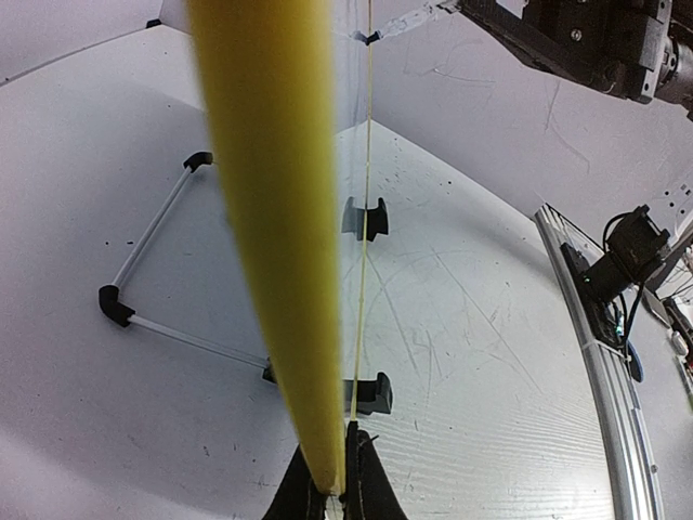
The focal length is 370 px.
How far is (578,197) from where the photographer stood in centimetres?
56.7

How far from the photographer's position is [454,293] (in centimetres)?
32.8

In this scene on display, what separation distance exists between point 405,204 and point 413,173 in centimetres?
7.9

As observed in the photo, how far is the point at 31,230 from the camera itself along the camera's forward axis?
0.176m

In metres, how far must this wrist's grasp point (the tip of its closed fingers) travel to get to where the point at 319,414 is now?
0.054

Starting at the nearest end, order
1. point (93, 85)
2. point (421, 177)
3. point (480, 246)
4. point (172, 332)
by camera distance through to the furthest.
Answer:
point (172, 332) < point (93, 85) < point (480, 246) < point (421, 177)

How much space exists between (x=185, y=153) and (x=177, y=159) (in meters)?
0.014

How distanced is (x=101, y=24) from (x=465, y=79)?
528 millimetres

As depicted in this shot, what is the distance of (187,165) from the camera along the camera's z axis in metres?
0.272

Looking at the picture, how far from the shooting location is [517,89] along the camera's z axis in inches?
18.65

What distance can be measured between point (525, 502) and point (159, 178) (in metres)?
0.370

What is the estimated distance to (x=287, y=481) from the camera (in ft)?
0.216

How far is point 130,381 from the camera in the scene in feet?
0.515

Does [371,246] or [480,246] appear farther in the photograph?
[480,246]

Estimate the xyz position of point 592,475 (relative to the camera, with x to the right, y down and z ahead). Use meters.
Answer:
(0.244, 0.211, 0.249)

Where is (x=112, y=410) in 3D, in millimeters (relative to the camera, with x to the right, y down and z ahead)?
(-108, 75, 143)

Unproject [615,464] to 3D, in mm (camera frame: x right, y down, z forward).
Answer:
(292, 221, 265)

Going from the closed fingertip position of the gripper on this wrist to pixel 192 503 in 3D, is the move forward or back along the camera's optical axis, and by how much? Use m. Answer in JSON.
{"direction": "forward", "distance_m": 0.039}

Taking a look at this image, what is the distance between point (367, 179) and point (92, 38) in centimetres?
42.5

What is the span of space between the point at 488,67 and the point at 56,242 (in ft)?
1.810

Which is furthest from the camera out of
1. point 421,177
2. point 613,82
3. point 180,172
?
point 421,177

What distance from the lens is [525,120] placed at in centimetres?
50.1

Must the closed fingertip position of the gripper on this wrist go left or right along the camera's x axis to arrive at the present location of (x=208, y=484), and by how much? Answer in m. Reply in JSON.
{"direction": "left", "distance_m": 0.061}

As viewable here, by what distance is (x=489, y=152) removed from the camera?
0.548 metres

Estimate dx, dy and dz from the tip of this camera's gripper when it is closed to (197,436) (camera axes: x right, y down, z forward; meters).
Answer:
(-0.069, 0.037, 0.063)

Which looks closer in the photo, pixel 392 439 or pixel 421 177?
pixel 392 439
